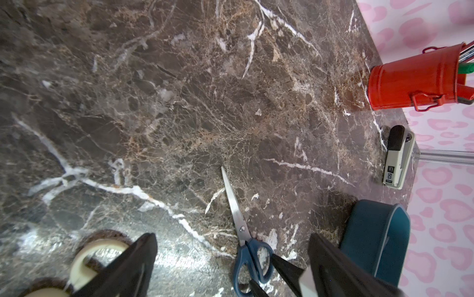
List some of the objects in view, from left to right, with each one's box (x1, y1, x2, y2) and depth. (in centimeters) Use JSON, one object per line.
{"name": "masking tape roll", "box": [69, 239, 129, 291], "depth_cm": 13.0}
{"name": "blue-handled scissors", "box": [221, 167, 274, 297], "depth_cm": 21.0}
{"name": "blue plastic bin", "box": [340, 199, 410, 287], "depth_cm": 29.5}
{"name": "stapler", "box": [383, 125, 415, 190], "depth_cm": 41.4}

